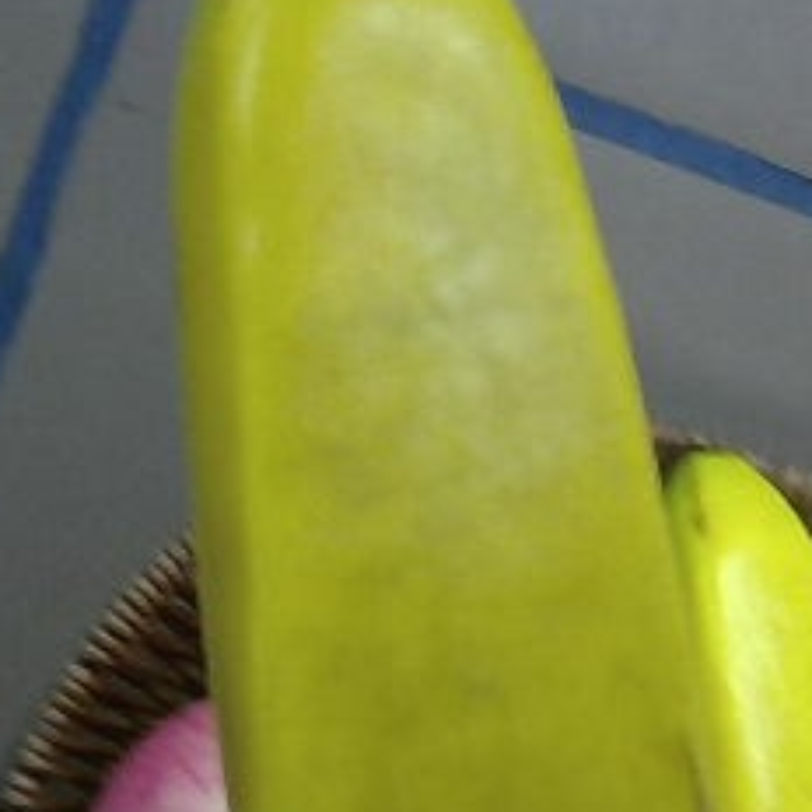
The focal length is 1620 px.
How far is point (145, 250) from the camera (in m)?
0.38
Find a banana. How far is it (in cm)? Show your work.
Location: (432, 554)
Opposite edges: (203, 610), (669, 558)
Size in the image = √((669 - 203)² + (610 - 558)²) = 469 px
Real size ≈ 3.6 cm
Depth = focal length · real size / size in the image = 1620 · 3.6 / 469 = 12.4 cm
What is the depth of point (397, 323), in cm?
12.1
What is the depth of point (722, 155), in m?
0.40
